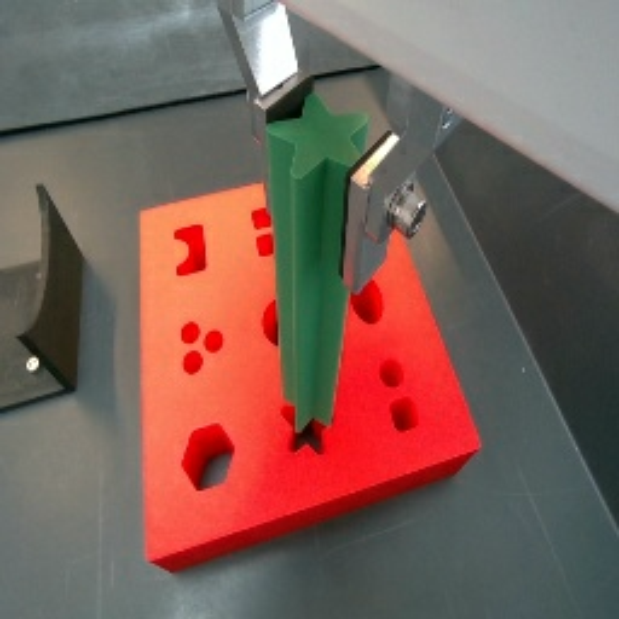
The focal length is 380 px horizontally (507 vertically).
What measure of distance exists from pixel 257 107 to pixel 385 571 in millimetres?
255

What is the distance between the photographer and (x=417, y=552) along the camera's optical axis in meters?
0.28

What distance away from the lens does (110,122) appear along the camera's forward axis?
0.48 metres

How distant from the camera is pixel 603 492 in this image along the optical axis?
0.973 feet

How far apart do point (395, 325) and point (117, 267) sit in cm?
28.0

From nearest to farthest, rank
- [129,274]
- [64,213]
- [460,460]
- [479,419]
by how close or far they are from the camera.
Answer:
[460,460] → [479,419] → [129,274] → [64,213]

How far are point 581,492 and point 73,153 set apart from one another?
1.913 feet

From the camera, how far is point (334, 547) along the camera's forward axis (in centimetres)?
28.0

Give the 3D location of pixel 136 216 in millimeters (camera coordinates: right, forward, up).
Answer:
(-183, 415, 77)

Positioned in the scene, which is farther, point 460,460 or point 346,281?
point 460,460

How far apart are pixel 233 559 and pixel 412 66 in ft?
0.91

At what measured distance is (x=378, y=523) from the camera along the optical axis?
0.944 feet

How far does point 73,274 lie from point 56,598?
20.9 centimetres

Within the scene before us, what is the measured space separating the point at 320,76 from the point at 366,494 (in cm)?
43.1

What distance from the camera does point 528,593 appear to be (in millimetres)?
269

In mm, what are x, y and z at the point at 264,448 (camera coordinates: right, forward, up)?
(-26, 261, -72)

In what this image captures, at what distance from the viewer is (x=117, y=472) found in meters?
0.30

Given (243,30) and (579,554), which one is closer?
(243,30)

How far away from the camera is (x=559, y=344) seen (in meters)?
0.32

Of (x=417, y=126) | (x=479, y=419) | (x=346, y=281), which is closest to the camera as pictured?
(x=417, y=126)

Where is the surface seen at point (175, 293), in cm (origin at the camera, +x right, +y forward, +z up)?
(-10.6, 31.3, 1.0)

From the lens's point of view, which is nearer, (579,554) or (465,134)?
(579,554)

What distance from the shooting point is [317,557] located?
0.911ft
